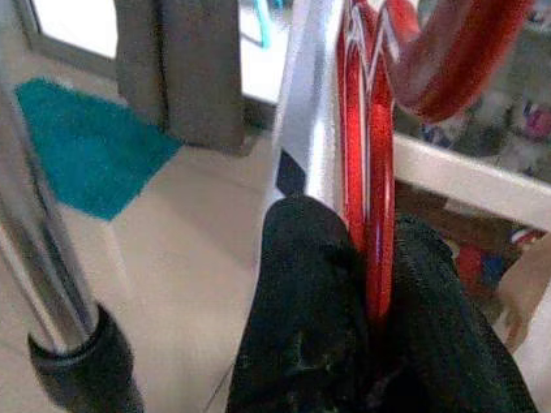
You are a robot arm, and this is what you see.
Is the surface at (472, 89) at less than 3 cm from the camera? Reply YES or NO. NO
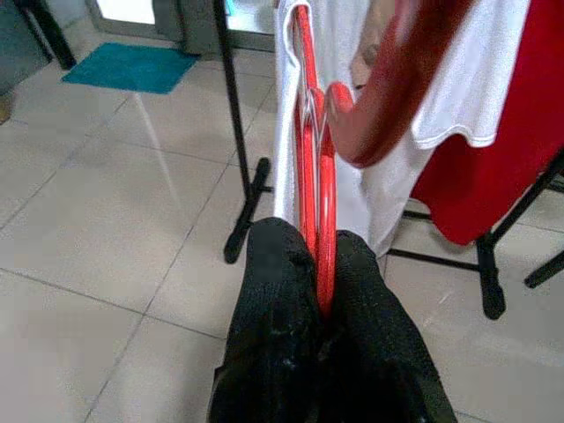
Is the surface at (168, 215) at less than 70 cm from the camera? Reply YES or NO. NO
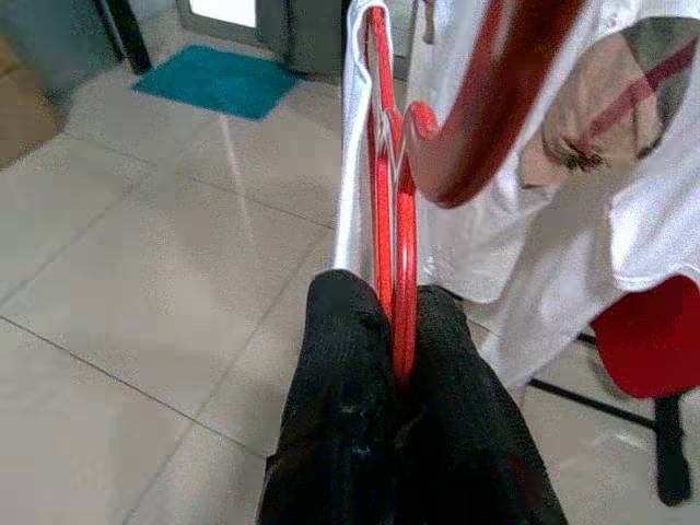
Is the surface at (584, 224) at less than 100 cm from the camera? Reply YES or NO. YES
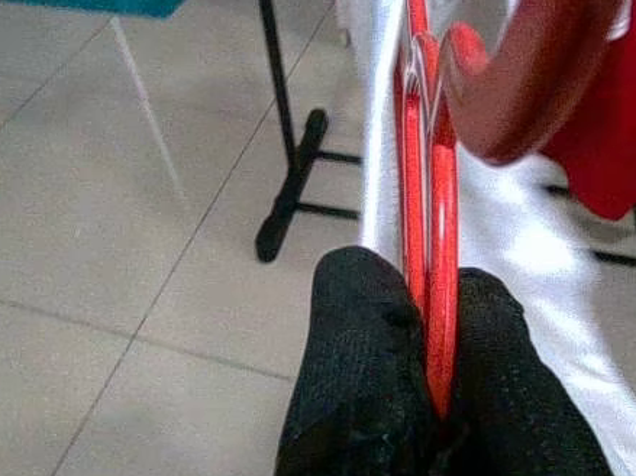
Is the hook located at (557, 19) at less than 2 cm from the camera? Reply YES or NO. NO
